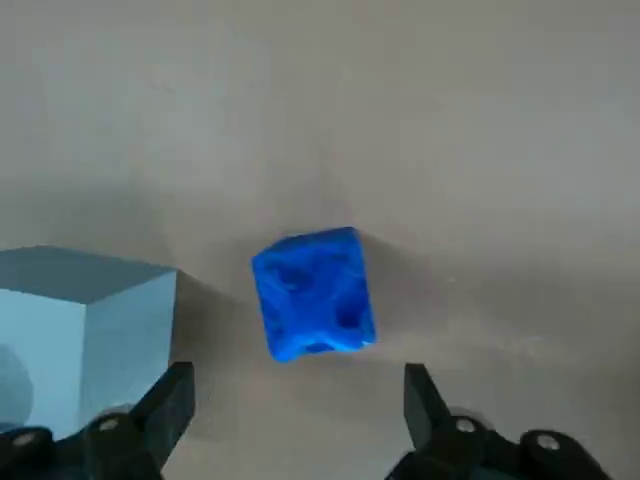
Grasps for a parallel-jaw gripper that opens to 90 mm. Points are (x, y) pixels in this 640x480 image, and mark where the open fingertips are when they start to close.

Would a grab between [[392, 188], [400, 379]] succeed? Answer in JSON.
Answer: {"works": false, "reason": "slips"}

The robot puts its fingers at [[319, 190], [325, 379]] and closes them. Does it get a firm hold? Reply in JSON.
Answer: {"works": true}

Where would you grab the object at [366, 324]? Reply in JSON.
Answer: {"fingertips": [[240, 301], [393, 277]]}

